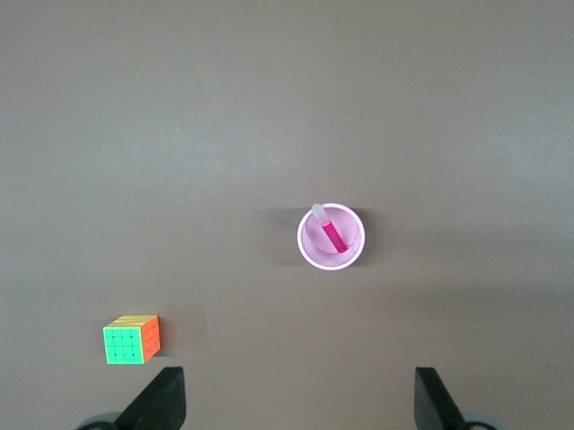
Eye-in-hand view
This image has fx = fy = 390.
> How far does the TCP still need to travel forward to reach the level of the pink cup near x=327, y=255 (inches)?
Approx. 17.5in
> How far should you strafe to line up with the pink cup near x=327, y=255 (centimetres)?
Right 1.4cm
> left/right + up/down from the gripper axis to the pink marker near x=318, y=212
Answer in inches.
Right 0.1in / up 2.9in
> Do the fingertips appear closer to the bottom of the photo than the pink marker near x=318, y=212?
Yes
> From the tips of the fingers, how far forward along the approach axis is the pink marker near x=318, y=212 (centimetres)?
Approx. 35.5cm
